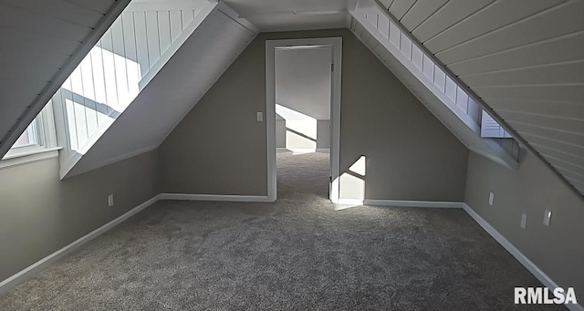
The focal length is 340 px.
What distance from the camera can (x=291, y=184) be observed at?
189 inches

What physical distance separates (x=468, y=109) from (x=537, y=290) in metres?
1.39

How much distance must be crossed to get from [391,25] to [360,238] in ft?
5.82

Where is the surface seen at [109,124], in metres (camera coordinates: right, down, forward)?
(-1.34, -0.23, 2.51)

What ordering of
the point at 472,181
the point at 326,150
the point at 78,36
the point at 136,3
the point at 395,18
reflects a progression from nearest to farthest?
the point at 78,36 → the point at 395,18 → the point at 136,3 → the point at 472,181 → the point at 326,150

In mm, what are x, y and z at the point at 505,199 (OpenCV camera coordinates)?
(1744, 357, 2783)

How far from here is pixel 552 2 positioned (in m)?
0.79

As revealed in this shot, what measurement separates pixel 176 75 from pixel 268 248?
162cm

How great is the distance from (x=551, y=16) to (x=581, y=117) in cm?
51

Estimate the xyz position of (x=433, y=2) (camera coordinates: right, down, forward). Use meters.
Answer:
(0.53, -0.57, 1.27)

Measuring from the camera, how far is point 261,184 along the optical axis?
13.1 ft

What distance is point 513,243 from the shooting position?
8.64 ft

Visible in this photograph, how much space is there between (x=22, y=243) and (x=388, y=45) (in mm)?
3005

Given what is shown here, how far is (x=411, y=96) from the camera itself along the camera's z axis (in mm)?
3568

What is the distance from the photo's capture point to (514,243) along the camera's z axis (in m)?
2.62

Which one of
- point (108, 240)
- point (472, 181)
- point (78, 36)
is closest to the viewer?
point (78, 36)

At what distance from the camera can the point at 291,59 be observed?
567 centimetres

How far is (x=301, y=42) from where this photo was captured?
361cm

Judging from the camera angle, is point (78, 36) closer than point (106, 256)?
Yes

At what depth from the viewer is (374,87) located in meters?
3.61

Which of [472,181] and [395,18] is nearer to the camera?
[395,18]

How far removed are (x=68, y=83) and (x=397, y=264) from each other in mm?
2723

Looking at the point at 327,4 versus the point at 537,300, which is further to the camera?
the point at 327,4
